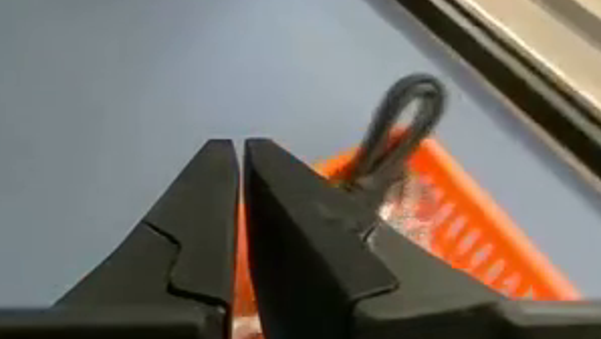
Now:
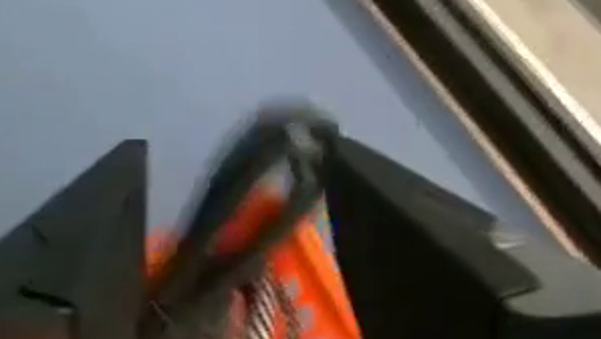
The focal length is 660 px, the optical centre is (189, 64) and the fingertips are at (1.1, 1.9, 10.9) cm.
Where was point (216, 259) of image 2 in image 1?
[379, 156]
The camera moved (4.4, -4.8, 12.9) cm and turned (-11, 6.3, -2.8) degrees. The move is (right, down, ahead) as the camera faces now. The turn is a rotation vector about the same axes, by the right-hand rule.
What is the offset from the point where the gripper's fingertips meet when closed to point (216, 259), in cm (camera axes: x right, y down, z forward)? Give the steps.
Match in image 1: (379, 156)
Lens distortion: small
Corrected for the turn = (379, 156) rotated by (11, -6.3, 2.8) degrees = (300, 35)
Shift in y = 35 − 259 = -224 px
Pixels from centre = 35 − 64 = -29 px
Depth = (focal length × move down − pixels from centre × move ahead) / shift = (660 × (-4.8) − (-29) × 12.9) / (-224) = (-3168 − (-374.1)) / (-224) = -2793.9 / (-224) = 12.5 cm
Right of the camera = (x − centre x) × depth / focal length = (216 − 189) × 12.5 / 660 = 0.5 cm
Down from the camera = (y − centre y) × depth / focal length = (259 − 64) × 12.5 / 660 = 3.7 cm
Offset = (right, down, depth) − fingertips = (0.5, 3.7, 12.5) − (1.1, 1.9, 10.9) = (-0.6, 1.8, 1.6) cm
If I closed now, would that point be between the fingertips? no
